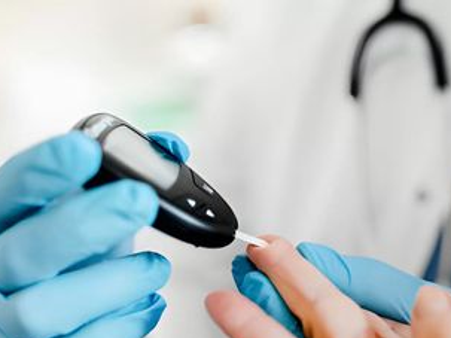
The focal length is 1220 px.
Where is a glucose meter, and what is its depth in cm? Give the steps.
Location: (167, 180)
Edges: (82, 119), (264, 243)
Apparent span = sqrt((264 - 82)^2 + (243 - 119)^2) = 220 px
Real span: about 10.1 cm
Distance = focal length * real span / apparent span = 1220 * 10.1 / 220 = 56.0 cm
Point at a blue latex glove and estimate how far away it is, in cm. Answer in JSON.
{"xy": [399, 303], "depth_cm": 60.1}
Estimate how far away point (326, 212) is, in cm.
79.4
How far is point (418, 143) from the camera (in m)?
0.777
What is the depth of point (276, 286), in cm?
58.0
